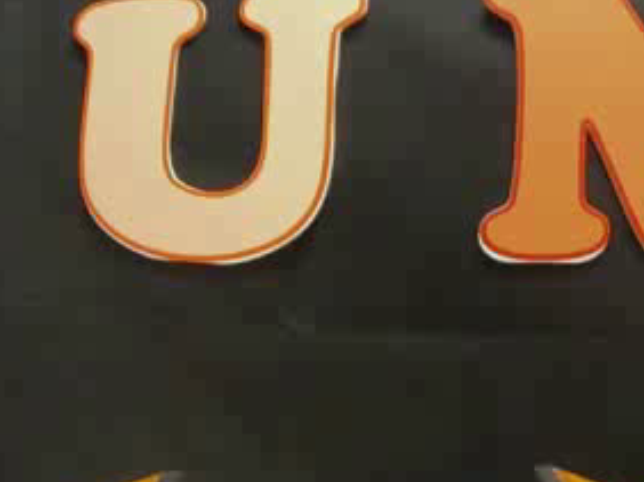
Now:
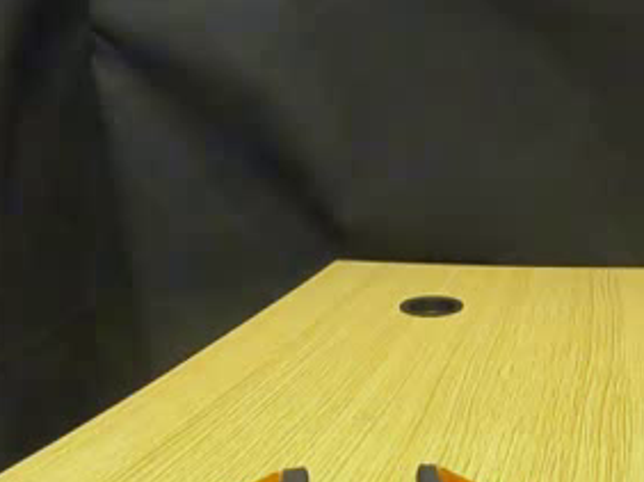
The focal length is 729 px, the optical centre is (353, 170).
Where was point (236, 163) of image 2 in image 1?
out of view
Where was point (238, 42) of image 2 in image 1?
out of view
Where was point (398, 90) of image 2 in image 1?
[59, 407]
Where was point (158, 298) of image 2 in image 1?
out of view
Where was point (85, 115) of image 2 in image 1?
out of view
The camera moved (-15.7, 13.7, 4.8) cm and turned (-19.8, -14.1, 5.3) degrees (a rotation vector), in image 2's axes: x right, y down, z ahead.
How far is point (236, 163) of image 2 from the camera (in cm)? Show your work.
In image 1: out of view, so can't triangulate
Estimated depth ≈ 80.7 cm
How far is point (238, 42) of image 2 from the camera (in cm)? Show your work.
In image 1: out of view, so can't triangulate
Estimated depth ≈ 77.2 cm
